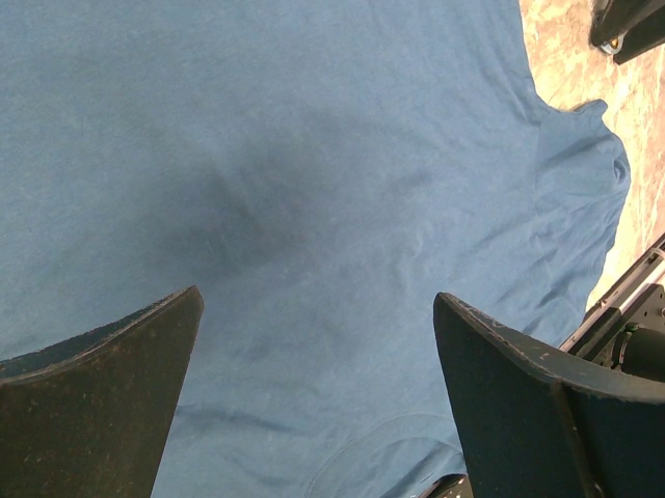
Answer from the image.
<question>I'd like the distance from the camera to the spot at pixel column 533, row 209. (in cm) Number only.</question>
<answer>36</answer>
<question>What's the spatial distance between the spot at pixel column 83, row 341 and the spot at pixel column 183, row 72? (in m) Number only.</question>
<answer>0.16</answer>
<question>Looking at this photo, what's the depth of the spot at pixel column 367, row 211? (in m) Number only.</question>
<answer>0.27</answer>
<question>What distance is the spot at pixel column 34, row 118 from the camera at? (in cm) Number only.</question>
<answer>18</answer>
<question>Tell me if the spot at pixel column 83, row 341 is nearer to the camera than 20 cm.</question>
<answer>yep</answer>
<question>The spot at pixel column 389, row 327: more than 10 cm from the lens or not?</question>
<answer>yep</answer>
